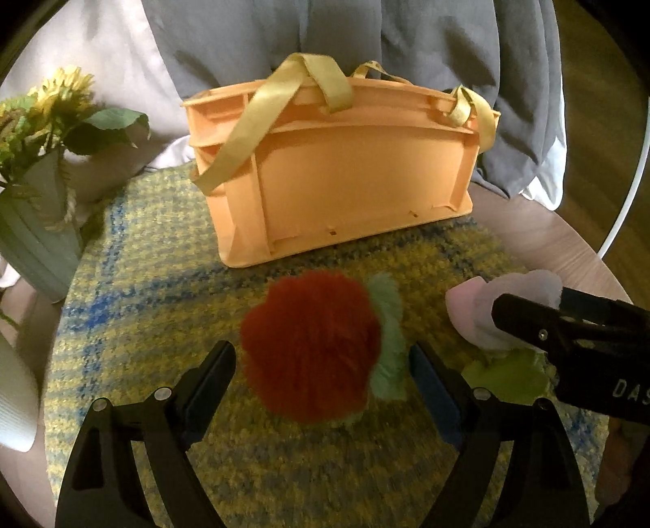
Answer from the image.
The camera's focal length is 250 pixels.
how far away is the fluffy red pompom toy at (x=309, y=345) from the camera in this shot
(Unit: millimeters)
Approximately 97 millimeters.
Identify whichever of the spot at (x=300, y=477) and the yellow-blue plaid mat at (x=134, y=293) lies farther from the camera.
The more distant is the yellow-blue plaid mat at (x=134, y=293).
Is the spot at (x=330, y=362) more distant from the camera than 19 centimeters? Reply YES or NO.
NO
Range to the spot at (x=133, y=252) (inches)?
About 8.8 inches from the camera.
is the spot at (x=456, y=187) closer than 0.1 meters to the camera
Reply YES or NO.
NO
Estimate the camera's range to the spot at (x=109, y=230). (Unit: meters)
0.240 meters.
